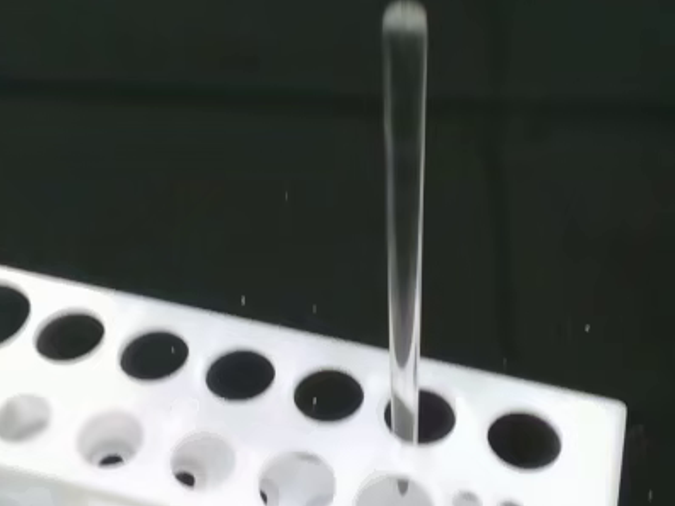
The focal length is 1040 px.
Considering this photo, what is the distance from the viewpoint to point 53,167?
1.668 ft

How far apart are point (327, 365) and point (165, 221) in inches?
7.41

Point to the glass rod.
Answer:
(402, 218)

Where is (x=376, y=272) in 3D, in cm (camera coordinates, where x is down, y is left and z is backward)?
(0.9, -1.8, -46.5)

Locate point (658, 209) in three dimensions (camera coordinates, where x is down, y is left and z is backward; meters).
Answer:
(-0.020, -0.151, -0.492)

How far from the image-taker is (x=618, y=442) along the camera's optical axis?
303mm

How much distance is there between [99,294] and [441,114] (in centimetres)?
25.1

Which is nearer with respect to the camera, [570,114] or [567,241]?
[567,241]

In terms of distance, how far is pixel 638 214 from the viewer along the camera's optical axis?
1.604ft

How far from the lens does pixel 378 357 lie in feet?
1.056

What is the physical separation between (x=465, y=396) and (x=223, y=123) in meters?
0.263

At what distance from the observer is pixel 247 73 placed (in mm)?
558

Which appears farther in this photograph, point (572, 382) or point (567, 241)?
point (567, 241)

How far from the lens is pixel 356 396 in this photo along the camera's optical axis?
0.333 meters

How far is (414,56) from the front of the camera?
0.607 ft

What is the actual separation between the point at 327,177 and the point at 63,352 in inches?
7.80

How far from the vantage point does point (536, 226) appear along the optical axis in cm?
48.3
